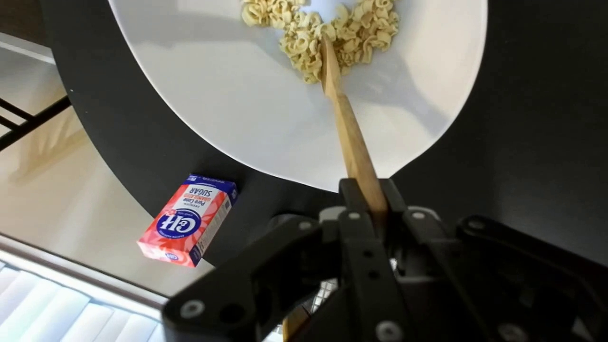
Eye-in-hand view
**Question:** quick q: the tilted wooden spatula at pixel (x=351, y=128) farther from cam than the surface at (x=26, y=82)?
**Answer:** No

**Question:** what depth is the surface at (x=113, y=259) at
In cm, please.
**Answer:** Maybe 101.5 cm.

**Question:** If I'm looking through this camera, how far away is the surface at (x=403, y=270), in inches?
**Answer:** Roughly 5.1 in.

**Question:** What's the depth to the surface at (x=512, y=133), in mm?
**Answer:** Depth: 428 mm.

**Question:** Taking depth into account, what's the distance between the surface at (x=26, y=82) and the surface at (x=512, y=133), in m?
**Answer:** Just about 1.860 m.

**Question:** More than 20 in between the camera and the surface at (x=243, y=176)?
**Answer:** Yes

